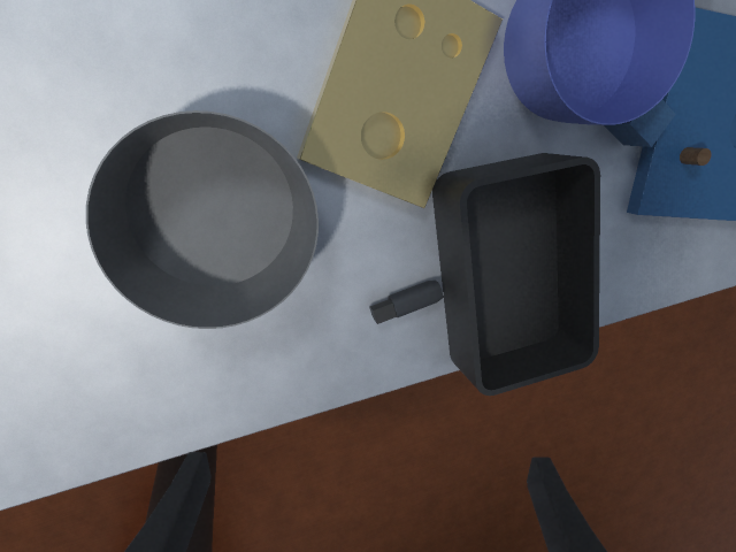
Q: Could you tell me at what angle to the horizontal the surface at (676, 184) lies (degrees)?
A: 0
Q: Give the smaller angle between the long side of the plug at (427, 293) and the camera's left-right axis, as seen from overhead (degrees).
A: 16
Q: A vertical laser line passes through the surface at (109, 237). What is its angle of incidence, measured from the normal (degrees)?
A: 82
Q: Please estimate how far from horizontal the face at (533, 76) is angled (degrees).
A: 89
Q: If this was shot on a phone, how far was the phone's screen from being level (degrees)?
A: 23
